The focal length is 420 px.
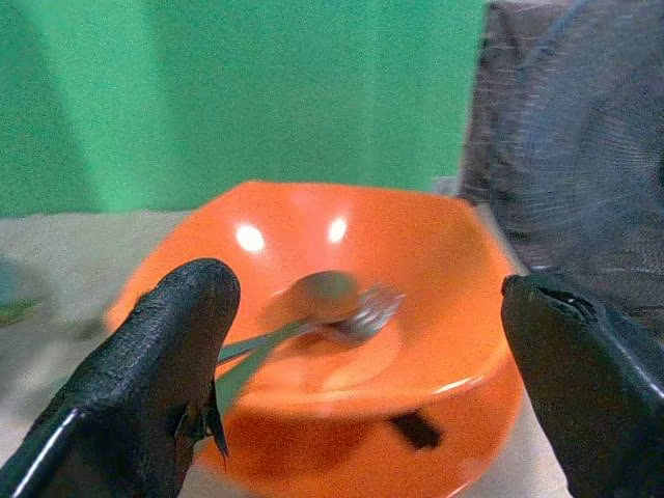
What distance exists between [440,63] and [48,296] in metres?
0.34

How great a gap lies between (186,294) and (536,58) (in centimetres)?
52.4

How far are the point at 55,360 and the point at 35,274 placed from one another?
0.346 feet

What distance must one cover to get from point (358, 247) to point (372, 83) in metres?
0.15

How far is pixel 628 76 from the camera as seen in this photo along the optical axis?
1.459ft

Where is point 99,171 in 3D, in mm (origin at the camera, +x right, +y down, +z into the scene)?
(-205, -70, 369)

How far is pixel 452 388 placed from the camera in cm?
14.5

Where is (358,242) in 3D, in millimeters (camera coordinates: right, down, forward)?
(17, -6, 277)

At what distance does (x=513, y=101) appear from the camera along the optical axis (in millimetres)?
510

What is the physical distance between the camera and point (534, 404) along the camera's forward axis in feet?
0.29

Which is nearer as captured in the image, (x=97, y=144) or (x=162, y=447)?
(x=162, y=447)

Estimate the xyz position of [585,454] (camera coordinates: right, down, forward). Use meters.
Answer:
(0.043, 0.035, 0.071)

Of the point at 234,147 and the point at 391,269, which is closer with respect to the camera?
the point at 391,269

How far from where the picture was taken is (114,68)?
32.7 centimetres

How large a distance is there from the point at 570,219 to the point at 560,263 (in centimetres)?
10.6

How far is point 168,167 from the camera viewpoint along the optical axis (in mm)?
369

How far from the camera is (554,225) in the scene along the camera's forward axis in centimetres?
55.4

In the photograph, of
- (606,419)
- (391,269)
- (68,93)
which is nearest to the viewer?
(606,419)

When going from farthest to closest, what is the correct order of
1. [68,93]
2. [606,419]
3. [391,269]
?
1. [68,93]
2. [391,269]
3. [606,419]

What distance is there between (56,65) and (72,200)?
0.12m

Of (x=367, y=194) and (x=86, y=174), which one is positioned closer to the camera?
(x=367, y=194)

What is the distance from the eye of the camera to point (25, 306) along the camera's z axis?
0.22 metres

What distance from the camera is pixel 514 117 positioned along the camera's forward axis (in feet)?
1.69
